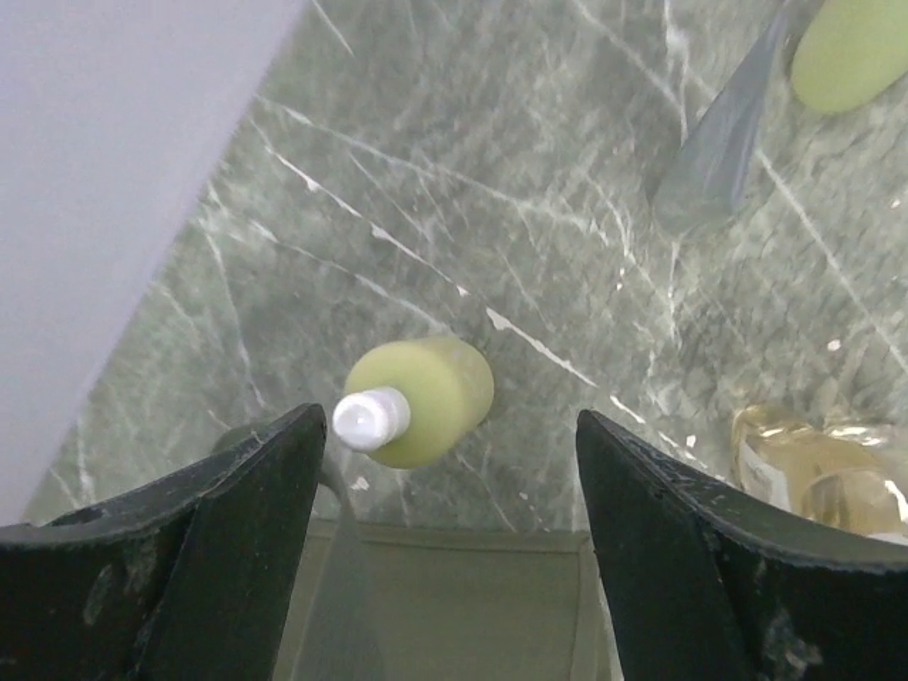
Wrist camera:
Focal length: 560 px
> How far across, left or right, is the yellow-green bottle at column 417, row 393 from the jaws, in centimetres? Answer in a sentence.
I need to move sideways to line up with the yellow-green bottle at column 417, row 393, and the move is 2.2 cm to the left.
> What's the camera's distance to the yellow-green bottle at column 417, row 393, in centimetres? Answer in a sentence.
In this image, the depth of the yellow-green bottle at column 417, row 393 is roughly 31.4 cm.
